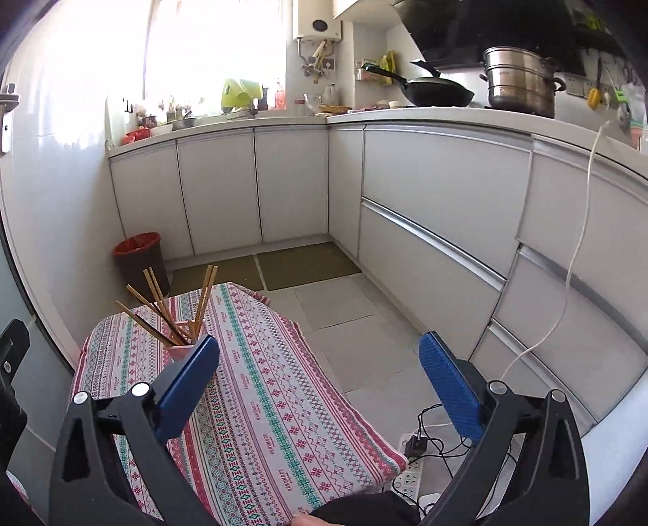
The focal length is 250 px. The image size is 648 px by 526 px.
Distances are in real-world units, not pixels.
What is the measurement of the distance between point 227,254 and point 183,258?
0.27 metres

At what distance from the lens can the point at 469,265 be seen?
1.873 feet

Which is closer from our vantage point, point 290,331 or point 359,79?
point 290,331

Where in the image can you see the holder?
(180, 351)

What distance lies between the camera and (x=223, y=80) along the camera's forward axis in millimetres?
1131

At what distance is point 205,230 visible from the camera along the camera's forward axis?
1255 mm

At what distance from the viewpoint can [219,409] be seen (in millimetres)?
378

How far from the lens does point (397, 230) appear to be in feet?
2.83

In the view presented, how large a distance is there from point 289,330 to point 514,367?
57.2cm

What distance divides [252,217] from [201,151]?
46.5 cm

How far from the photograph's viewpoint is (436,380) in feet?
0.30

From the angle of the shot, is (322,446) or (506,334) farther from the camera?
(506,334)

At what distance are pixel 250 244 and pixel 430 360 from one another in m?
1.39

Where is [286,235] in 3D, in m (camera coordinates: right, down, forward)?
(-0.195, -0.187, 1.454)

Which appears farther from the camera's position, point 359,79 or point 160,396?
point 359,79

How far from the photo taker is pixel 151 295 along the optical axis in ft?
3.38

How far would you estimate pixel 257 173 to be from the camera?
1.21 metres

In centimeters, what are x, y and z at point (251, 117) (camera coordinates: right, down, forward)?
(-44.2, -96.9, 136.2)
